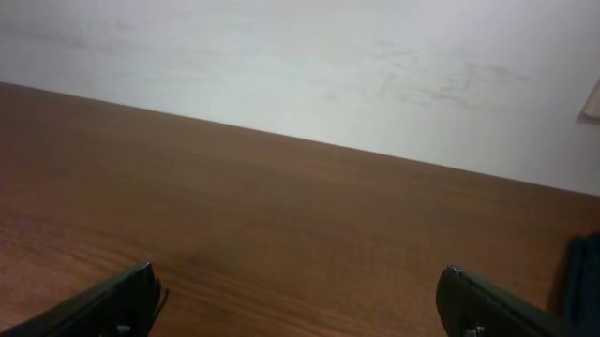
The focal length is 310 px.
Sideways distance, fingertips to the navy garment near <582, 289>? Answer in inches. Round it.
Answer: Right by 12 inches
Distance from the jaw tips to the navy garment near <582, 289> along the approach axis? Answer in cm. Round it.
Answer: Approx. 17 centimetres
